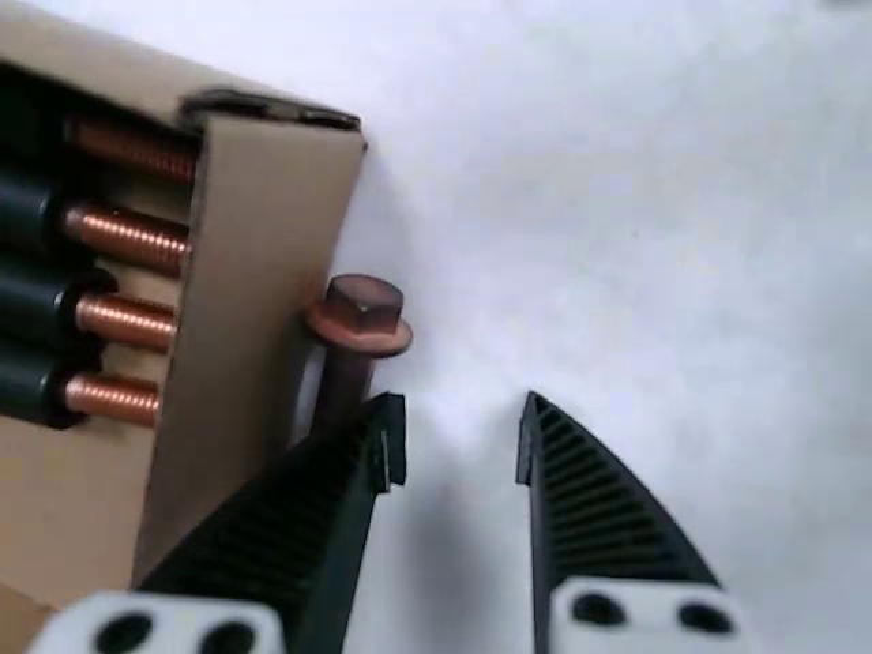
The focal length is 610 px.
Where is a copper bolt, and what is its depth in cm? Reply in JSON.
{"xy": [352, 341], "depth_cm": 11.5}
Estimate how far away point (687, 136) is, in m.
0.109
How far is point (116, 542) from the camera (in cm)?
15.8
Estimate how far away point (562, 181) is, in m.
0.115
